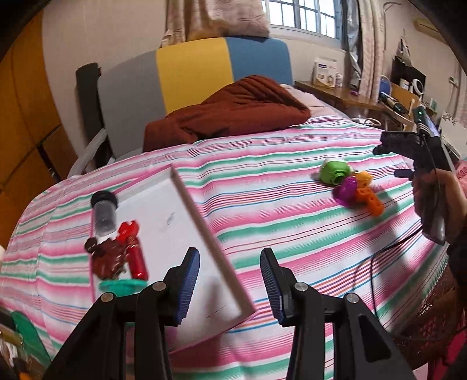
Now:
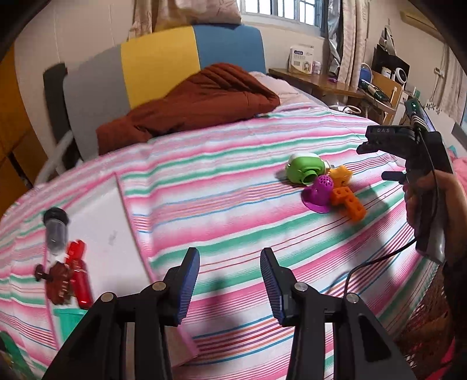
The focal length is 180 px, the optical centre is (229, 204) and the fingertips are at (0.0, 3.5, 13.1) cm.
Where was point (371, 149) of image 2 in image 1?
[384, 151]
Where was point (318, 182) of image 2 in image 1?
[346, 182]
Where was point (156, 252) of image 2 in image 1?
[216, 232]
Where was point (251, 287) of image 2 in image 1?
[299, 260]
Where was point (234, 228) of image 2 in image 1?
[282, 215]
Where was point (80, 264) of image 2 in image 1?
[135, 240]
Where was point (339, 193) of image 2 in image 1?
[362, 192]
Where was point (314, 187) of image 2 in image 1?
[342, 186]
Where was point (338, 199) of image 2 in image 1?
[361, 197]
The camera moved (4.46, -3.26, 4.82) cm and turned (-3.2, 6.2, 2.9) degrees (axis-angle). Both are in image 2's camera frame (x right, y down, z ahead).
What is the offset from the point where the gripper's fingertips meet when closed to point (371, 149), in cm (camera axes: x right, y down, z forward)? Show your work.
Same point in image 1: (384, 151)
Lens distortion: too large to triangulate
Estimated depth ≈ 20.1 cm
Right of the camera ≈ 21.4 cm
Down from the camera ≈ -8.3 cm
From the fingertips = (right, down, depth) - fingertips = (21.4, -8.3, 20.1) - (0.0, 3.5, 13.1) = (21.4, -11.8, 7.0) cm
Would closing now pinch that exact spot? no
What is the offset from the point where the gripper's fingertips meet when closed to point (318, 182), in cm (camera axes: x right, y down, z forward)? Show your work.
Same point in image 1: (346, 182)
Lens distortion: too large to triangulate
Estimated depth ≈ 23.3 cm
Right of the camera ≈ 12.6 cm
Down from the camera ≈ -3.1 cm
From the fingertips = (right, down, depth) - fingertips = (12.6, -3.1, 23.3) - (0.0, 3.5, 13.1) = (12.6, -6.6, 10.2) cm
Would closing now pinch that exact spot? no
